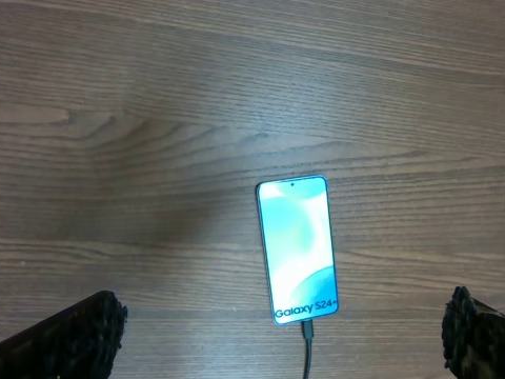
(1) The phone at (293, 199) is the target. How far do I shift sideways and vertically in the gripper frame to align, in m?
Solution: Go 0.006 metres to the right and 0.095 metres down.
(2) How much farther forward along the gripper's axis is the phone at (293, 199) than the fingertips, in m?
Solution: It's 0.249 metres.
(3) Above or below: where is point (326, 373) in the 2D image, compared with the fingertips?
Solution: In the 2D image, point (326, 373) is below the fingertips.
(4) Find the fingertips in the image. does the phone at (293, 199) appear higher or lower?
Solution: In the image, the phone at (293, 199) appears higher than the fingertips.
